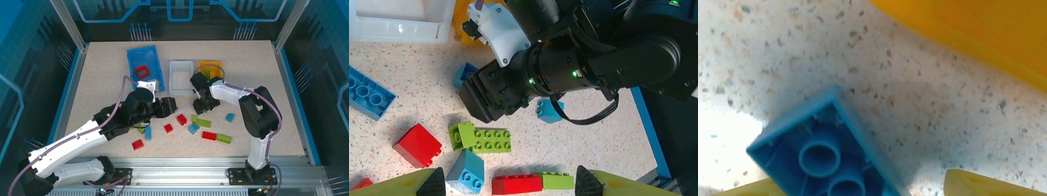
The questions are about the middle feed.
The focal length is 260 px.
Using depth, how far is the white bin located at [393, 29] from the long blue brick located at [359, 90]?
The distance is about 79 millimeters.

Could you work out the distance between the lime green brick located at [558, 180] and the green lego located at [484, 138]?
Just about 130 millimeters.

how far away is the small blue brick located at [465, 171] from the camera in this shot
Roughly 304 millimeters.

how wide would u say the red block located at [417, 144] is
The red block located at [417, 144]: about 42 millimeters.

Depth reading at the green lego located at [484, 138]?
Close to 364 millimeters.

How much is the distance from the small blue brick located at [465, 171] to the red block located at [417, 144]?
That's roughly 64 millimeters.

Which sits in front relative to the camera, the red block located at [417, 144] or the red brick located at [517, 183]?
The red block is closer to the camera.

